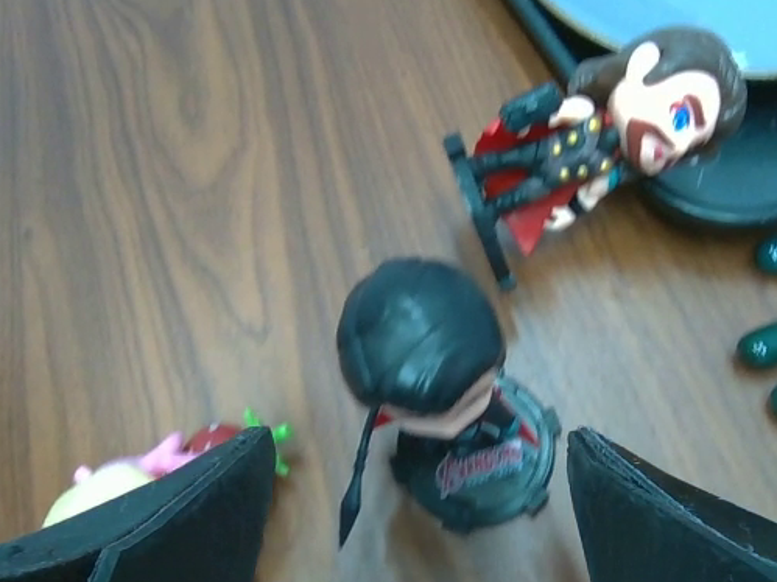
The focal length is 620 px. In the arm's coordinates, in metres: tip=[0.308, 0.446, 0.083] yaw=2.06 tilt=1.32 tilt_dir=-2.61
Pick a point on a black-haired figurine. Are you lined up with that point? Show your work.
Black-haired figurine: pixel (421, 347)
Spot straight below the gripper: (416, 439)
Offset right in the picture: about 0.005 m
Offset up in the picture: about 0.011 m
Picture right, in the arm's axes = (cos(yaw), sin(yaw)) = (cos(2.06), sin(2.06)) = (-0.470, 0.883)
Picture up, in the arm's axes = (-sin(yaw), cos(yaw)) = (-0.883, -0.470)
Move = offset right * picture right + offset up * picture up = 0.005 * (-0.470, 0.883) + 0.011 * (-0.883, -0.470) = (-0.012, -0.001) m
Goal = tip + move = (0.308, 0.446) + (-0.012, -0.001) = (0.296, 0.445) m
Length of the move = sqrt((-0.012)^2 + (-0.001)^2) = 0.012 m
Lined up (within 0.02 m)? 0.012 < 0.02, so yes
